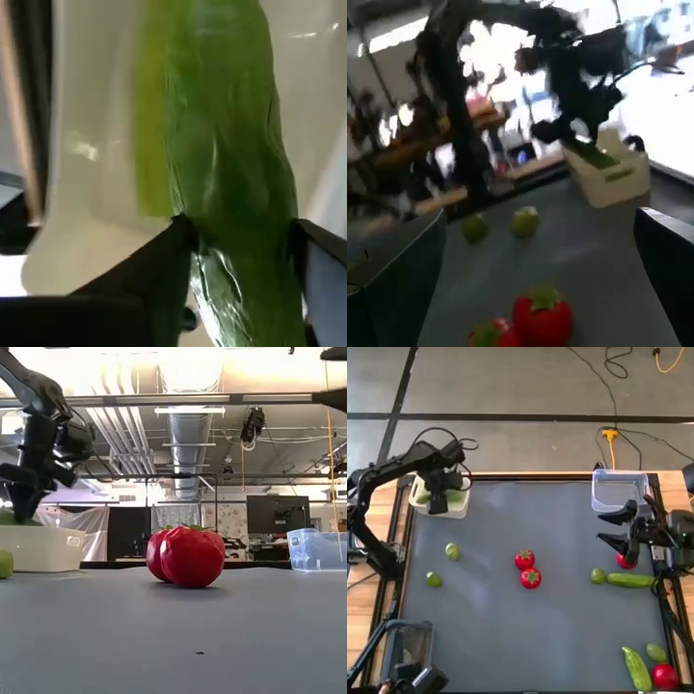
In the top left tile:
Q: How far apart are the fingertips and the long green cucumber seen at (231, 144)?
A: 3.3 cm
